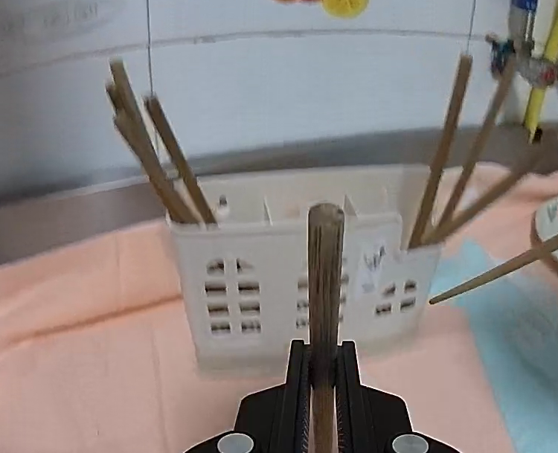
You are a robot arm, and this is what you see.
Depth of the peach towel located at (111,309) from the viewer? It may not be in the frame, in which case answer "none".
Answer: 39 centimeters
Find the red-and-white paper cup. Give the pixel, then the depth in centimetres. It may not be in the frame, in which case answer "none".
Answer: none
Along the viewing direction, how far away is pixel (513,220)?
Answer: 52 centimeters
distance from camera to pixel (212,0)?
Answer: 34 centimeters
